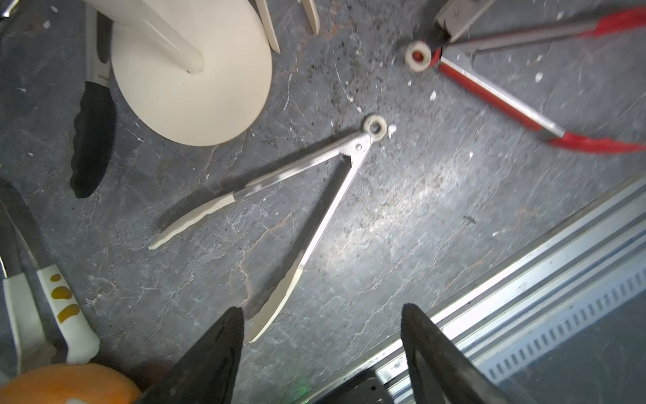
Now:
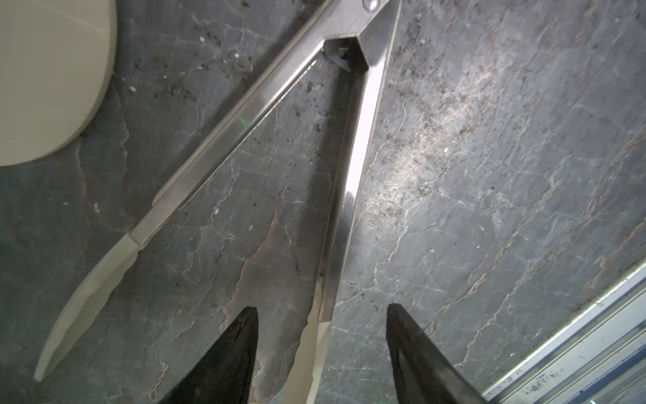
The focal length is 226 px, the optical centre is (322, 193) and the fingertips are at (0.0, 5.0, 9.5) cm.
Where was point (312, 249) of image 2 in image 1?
[302, 235]
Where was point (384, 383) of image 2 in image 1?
[313, 333]
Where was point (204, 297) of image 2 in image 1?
[236, 242]
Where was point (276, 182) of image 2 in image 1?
[298, 196]
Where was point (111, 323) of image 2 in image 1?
[177, 239]
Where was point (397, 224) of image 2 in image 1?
[346, 237]
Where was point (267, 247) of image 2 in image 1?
[281, 226]
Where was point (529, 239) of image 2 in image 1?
[405, 267]
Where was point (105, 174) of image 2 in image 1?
[221, 163]
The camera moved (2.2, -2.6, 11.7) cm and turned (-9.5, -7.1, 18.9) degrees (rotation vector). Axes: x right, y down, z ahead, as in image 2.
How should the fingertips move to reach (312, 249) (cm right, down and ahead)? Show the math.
In image 1: (302, 235)
Lens distortion: small
With the camera's turn undone = (302, 235) rotated by (9.5, 7.1, -18.9) degrees = (338, 197)
Parallax in y = 197 - 249 = -52 px
Pixels from centre = 197 - 193 = 4 px
Depth = (focal length · move down - pixels from centre · move ahead) / parallax = (226 · (-2.6) - 4 · 11.7) / (-52) = (-587.6 - 46.8) / (-52) = -634.4 / (-52) = 12.2 cm
Right of the camera = (x - centre x) · depth / focal length = (312 - 322) · 12.2 / 226 = -0.5 cm
Down from the camera = (y - centre y) · depth / focal length = (249 - 193) · 12.2 / 226 = 3.0 cm
Offset = (right, down, depth) - fingertips = (-0.5, 3.0, 12.2) - (0.0, 5.0, 9.5) = (-0.5, -2.0, 2.7) cm
Between the fingers? no
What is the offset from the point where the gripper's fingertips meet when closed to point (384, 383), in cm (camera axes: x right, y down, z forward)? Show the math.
In image 1: (313, 333)
Lens distortion: small
With the camera's turn undone = (313, 333) rotated by (9.5, 7.1, -18.9) degrees = (377, 279)
Parallax in y = 279 - 383 = -104 px
Pixels from centre = 279 - 193 = 86 px
Depth = (focal length · move down - pixels from centre · move ahead) / parallax = (226 · (-2.6) - 86 · 11.7) / (-104) = (-587.6 - 1006.2) / (-104) = -1593.8 / (-104) = 15.3 cm
Right of the camera ≈ 4.2 cm
Down from the camera ≈ 12.1 cm
Offset = (right, down, depth) - fingertips = (4.2, 12.1, 15.3) - (0.0, 5.0, 9.5) = (4.2, 7.1, 5.8) cm
Between the fingers? no
